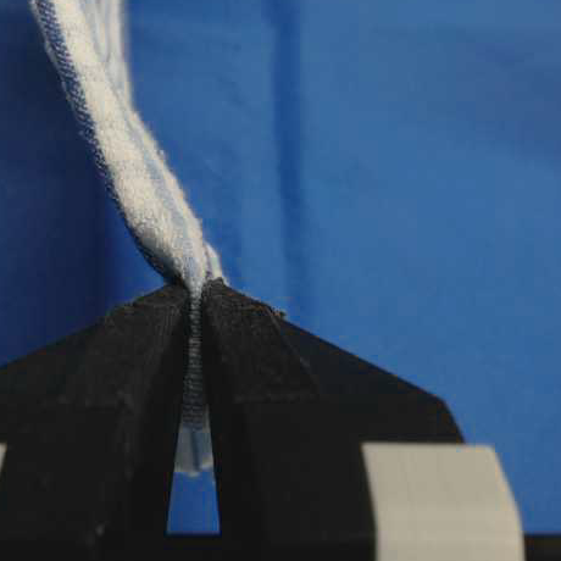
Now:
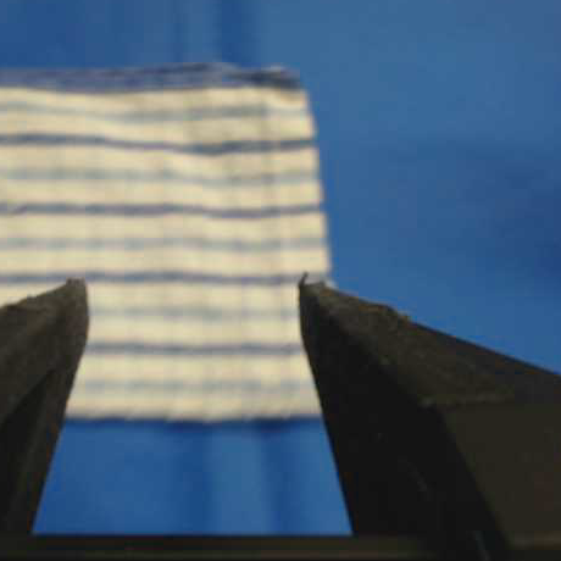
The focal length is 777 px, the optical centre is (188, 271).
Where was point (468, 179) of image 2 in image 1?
[460, 74]
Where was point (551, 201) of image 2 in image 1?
[527, 96]
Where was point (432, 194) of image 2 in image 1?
[430, 83]
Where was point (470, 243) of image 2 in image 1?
[458, 122]
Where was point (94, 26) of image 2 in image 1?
out of view
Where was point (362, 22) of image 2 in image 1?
out of view
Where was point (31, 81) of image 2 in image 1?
out of view
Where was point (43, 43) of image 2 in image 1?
out of view
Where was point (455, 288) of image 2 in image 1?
[444, 155]
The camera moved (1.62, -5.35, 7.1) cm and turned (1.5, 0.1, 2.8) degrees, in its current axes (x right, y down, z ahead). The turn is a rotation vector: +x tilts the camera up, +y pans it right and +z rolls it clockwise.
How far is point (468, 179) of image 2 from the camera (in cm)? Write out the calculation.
Match in image 1: (460, 74)
Lens distortion: small
Without the rotation = (460, 74) rotated by (-1.5, -0.1, -2.8) degrees = (447, 83)
Disparity in y = 83 - 179 = -96 px
Pixels from centre = 83 - 271 = -188 px
Depth = (focal length * move down - pixels from centre * move ahead) / disparity = (777 * (-5.35) - (-188) * 7.1) / (-96) = (-4156.95 - (-1334.8)) / (-96) = -2822.15 / (-96) = 29.4 cm
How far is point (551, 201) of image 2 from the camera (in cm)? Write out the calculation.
Match in image 1: (527, 96)
Lens distortion: small
Without the rotation = (527, 96) rotated by (-1.5, -0.1, -2.8) degrees = (515, 101)
Disparity in y = 101 - 201 = -100 px
Pixels from centre = 101 - 271 = -170 px
Depth = (focal length * move down - pixels from centre * move ahead) / disparity = (777 * (-5.35) - (-170) * 7.1) / (-100) = (-4156.95 - (-1207)) / (-100) = -2949.95 / (-100) = 29.5 cm
